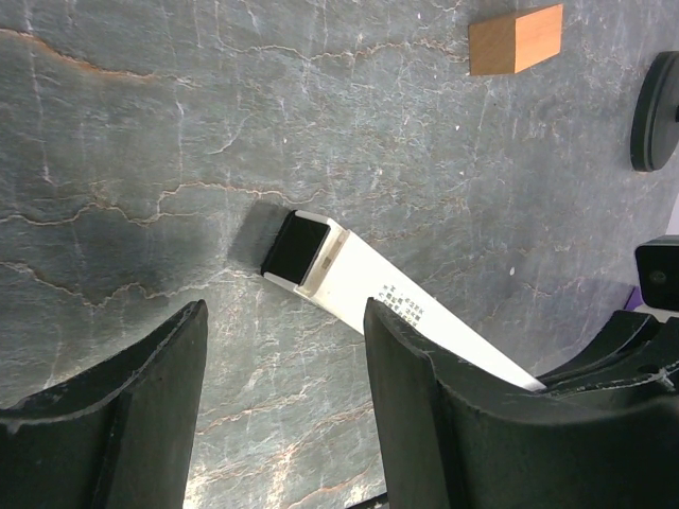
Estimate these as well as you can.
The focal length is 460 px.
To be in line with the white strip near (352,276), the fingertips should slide 2.4 cm right.
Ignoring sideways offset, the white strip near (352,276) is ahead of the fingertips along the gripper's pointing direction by 2.1 cm.
